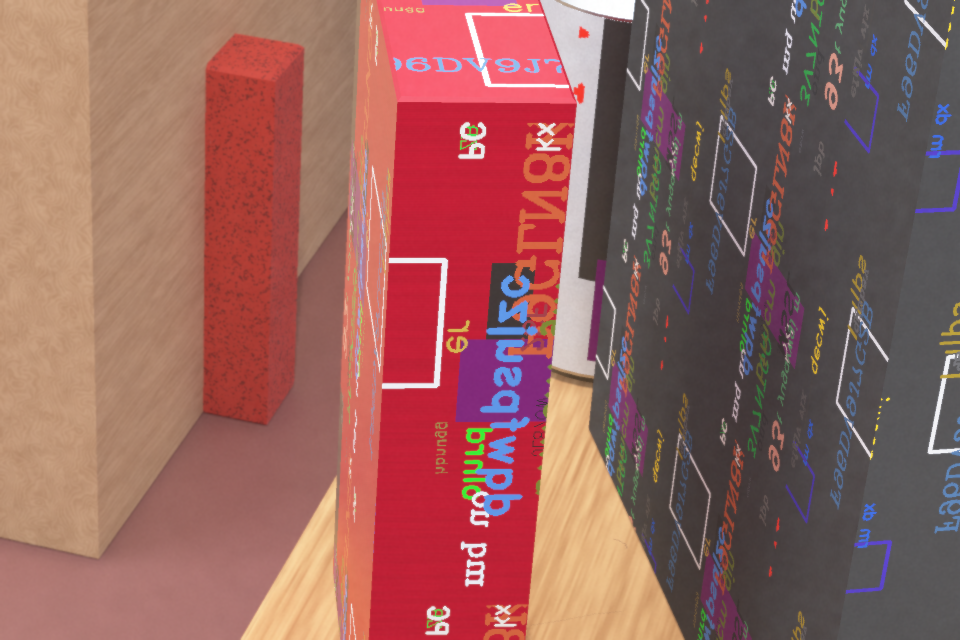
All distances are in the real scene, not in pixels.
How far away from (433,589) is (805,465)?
0.08 meters

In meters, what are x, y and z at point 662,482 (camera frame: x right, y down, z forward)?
(0.047, 0.042, 0.596)

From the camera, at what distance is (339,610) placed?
57.8 centimetres

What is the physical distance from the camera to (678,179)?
1.870 feet

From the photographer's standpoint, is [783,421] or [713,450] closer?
[783,421]

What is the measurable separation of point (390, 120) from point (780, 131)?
0.10 m

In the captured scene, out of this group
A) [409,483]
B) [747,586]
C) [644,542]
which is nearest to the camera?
[409,483]

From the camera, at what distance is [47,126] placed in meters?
1.68

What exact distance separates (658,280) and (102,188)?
1180mm

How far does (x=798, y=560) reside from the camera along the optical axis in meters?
0.50

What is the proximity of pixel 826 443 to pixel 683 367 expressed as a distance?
0.318 feet

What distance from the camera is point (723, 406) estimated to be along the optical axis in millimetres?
545

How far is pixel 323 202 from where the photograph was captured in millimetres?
2323

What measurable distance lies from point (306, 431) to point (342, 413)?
58.95 inches

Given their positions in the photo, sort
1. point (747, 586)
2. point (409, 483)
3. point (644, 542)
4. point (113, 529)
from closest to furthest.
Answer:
point (409, 483)
point (747, 586)
point (644, 542)
point (113, 529)

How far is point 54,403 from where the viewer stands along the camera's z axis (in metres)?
1.80

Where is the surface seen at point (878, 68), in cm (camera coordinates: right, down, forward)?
(7.6, -4.8, 44.3)

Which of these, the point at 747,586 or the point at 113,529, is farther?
the point at 113,529

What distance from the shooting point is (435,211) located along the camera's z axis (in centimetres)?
44.5

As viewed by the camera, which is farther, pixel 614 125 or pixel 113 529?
pixel 113 529

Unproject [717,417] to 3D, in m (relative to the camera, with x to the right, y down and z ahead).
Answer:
(0.056, 0.023, 0.550)

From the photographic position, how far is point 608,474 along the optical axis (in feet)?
2.12

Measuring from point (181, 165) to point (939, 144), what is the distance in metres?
1.50
